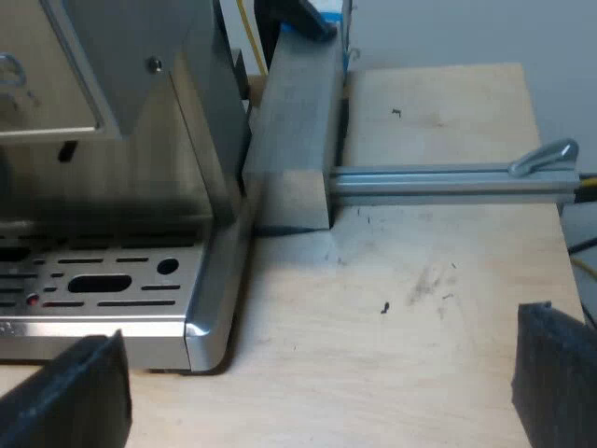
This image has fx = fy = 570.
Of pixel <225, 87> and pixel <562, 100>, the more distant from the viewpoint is pixel <562, 100>.
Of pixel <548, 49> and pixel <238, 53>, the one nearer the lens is pixel <238, 53>.
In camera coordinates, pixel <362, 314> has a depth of 500 millimeters.
